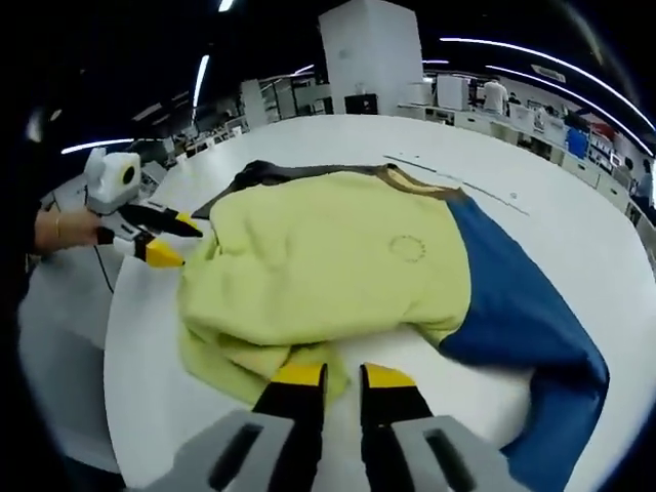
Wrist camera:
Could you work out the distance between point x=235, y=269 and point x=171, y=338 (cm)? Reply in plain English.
The distance from point x=235, y=269 to point x=171, y=338 is 9.3 cm.
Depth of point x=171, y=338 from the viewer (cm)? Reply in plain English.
Point x=171, y=338 lies at roughly 14.4 cm from the camera.
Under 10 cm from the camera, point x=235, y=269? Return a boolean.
false
